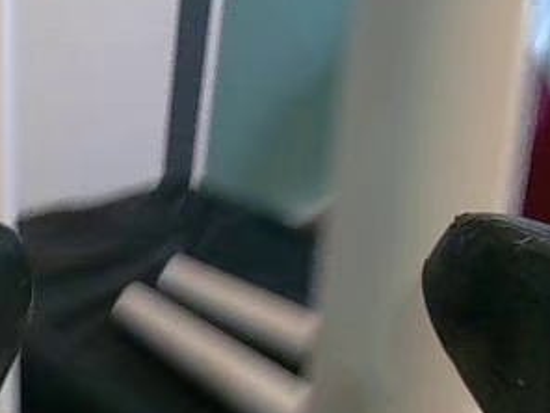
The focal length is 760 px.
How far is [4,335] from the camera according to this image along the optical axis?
0.085 meters

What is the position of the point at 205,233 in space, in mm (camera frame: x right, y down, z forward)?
(-78, 31, 839)

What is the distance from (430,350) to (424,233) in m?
0.017

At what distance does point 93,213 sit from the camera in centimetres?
84.5

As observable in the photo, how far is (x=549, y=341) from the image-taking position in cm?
8.0

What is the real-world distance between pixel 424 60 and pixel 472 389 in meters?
0.048

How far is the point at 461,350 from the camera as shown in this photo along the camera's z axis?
0.098m

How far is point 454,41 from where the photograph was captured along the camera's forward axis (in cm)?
11.6

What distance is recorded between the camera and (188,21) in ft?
3.030

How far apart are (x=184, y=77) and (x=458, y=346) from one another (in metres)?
0.871

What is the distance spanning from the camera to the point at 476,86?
11.7 centimetres

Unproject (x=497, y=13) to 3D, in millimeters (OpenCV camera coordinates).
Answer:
(32, -28, 116)

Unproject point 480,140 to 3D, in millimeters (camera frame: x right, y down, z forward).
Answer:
(30, -10, 117)

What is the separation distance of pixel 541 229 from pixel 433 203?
0.094 feet

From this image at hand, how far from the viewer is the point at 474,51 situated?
11.6 centimetres

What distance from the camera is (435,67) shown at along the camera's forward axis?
116 mm
